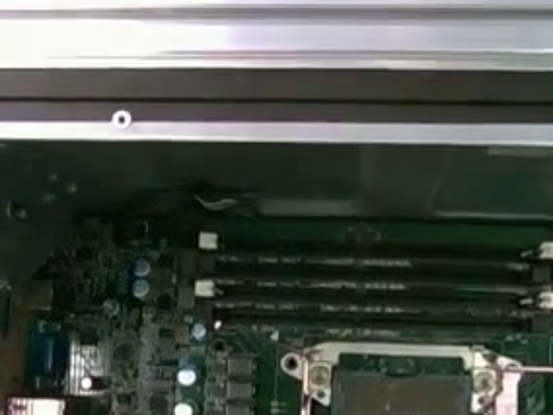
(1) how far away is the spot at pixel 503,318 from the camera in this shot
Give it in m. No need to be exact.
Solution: 0.32 m.
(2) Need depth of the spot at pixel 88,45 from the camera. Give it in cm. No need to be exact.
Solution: 38 cm.
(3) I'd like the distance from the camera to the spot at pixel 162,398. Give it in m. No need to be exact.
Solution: 0.33 m.
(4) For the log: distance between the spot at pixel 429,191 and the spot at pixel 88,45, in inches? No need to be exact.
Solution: 8 in.
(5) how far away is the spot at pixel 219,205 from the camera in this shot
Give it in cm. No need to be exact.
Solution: 32 cm.
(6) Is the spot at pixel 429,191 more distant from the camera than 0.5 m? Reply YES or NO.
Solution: NO.
